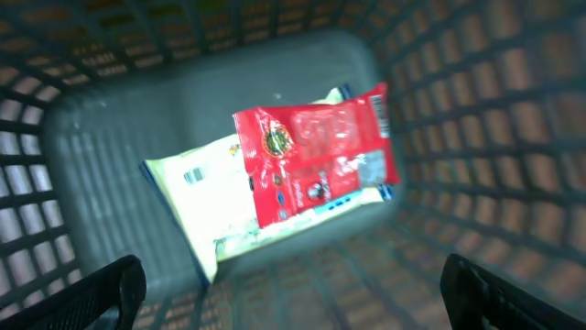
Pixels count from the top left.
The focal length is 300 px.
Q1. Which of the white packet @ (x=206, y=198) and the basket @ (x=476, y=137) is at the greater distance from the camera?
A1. The white packet.

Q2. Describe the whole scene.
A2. The camera looks down into a dark basket with slotted sides and a flat bottom. A red packet lies on top of a pale one inside it. Two dark gripper tips show at the lower corners of the view.

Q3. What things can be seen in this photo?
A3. Two packets, a basket and dark gripper tips

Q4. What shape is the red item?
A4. It is roughly rectangular.

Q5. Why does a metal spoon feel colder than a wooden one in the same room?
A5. Metal conducts heat away from your hand faster than wood does.

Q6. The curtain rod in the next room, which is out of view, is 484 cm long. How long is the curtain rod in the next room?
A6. 484 cm

